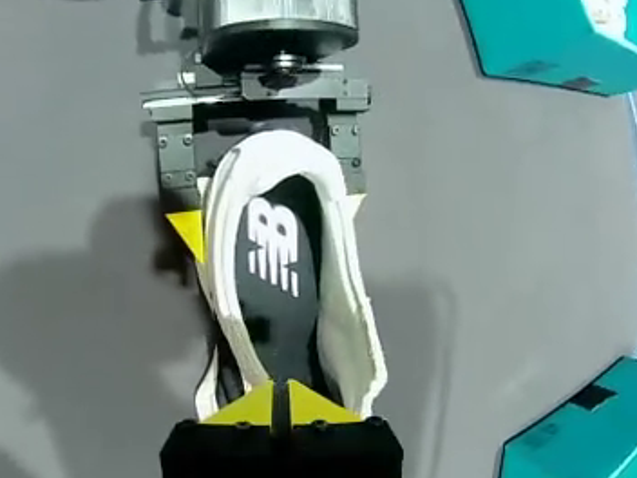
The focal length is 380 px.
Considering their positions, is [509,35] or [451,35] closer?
[509,35]

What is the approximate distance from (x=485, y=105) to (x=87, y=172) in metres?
0.35

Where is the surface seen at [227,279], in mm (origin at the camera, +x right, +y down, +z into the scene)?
(-43, 19, 178)

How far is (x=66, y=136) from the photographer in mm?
223

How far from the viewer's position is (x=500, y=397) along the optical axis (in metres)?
0.35

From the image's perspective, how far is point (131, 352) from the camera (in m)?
0.24

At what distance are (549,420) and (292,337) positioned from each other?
0.37 meters

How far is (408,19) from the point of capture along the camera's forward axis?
308 mm

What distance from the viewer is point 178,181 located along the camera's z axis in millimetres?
199

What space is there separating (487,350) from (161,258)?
30.6cm

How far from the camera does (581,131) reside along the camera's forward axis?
39.1cm

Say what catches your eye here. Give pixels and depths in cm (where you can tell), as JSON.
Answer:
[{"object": "shoe", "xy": [362, 353]}, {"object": "black insole", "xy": [270, 272], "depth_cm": 23.0}]

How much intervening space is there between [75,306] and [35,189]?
0.09 meters

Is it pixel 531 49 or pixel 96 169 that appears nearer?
pixel 96 169

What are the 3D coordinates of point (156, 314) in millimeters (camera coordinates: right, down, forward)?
(-113, 53, 248)

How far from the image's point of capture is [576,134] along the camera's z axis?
1.268 ft

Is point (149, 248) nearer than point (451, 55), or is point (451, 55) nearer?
point (149, 248)

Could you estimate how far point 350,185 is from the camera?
0.23 m
